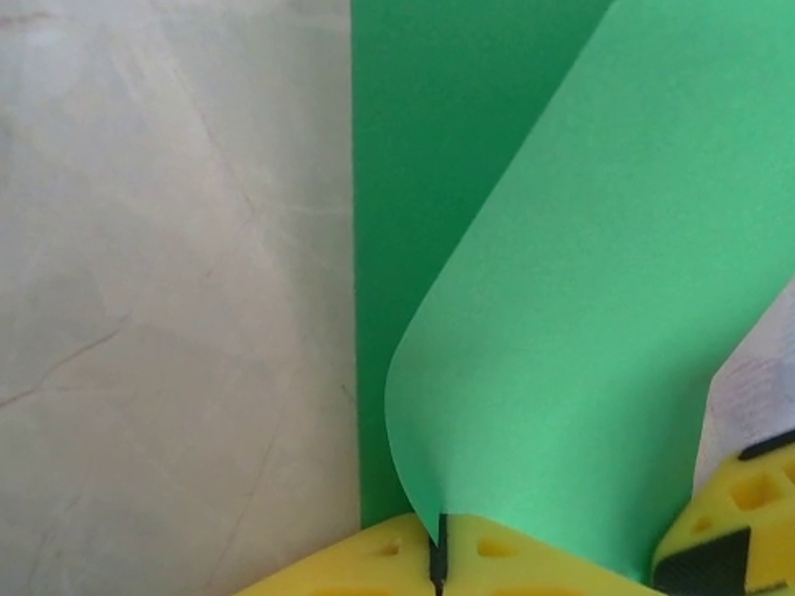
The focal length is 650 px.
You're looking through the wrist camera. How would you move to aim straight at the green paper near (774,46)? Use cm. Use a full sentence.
To center the green paper near (774,46) on the tool axis, the gripper moves 5.7 centimeters right and 6.5 centimeters up.
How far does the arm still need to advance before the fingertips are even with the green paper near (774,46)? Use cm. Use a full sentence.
The gripper's remaining advance to be level with the green paper near (774,46) is 4.9 centimeters.
